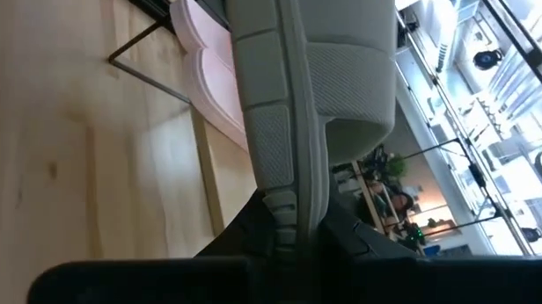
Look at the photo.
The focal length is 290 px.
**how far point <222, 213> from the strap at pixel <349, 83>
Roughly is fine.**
Roughly 227 millimetres in a straight line.

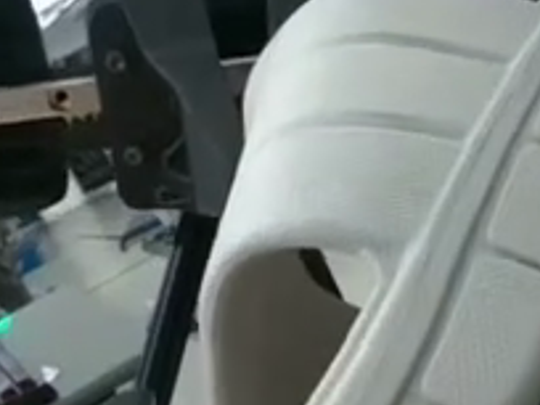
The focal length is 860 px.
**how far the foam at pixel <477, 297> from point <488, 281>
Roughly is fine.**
Roughly 2 millimetres in a straight line.

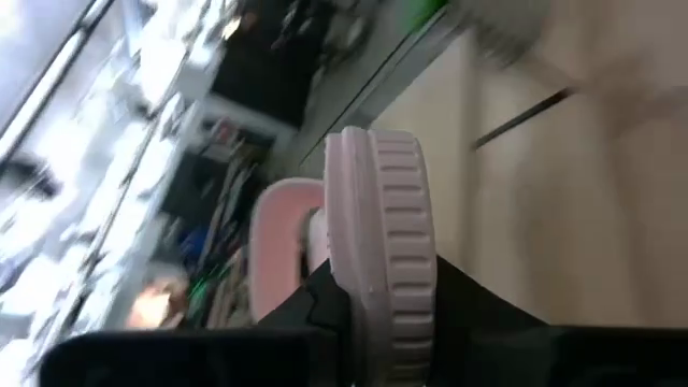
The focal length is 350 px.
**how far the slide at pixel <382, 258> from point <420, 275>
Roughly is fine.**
Roughly 9 millimetres in a straight line.

